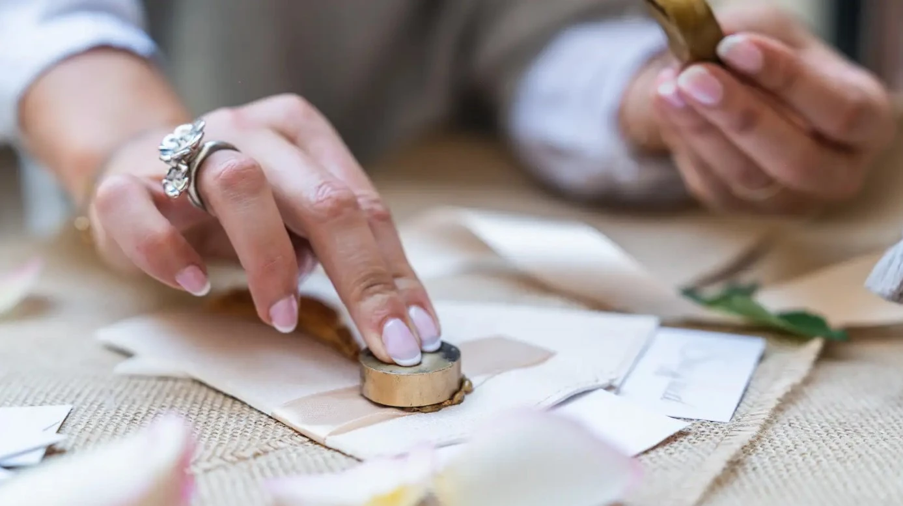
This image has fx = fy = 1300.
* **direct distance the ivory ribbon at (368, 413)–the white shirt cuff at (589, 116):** 25.0 centimeters
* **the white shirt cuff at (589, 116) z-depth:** 51.4 centimeters
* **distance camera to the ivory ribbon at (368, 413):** 29.3 centimeters
